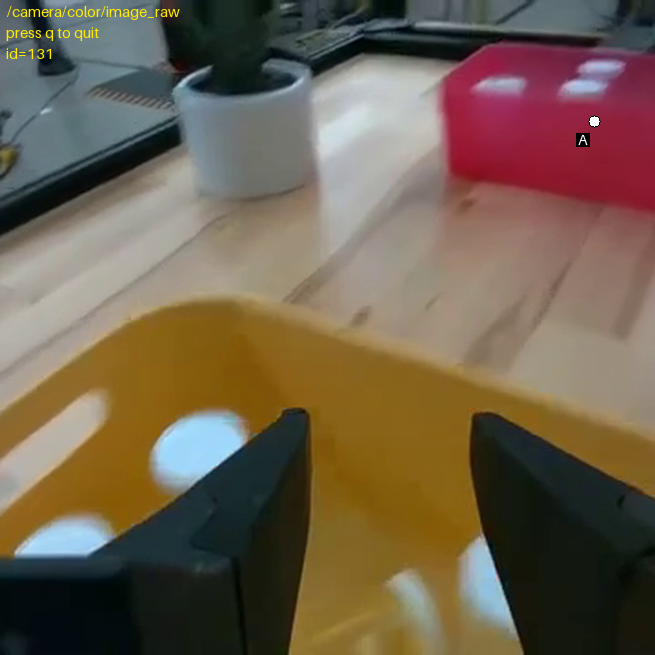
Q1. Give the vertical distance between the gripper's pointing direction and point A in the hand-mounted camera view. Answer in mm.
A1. Up: 55mm.

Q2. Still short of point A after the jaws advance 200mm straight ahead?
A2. Yes.

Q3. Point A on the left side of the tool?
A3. No.

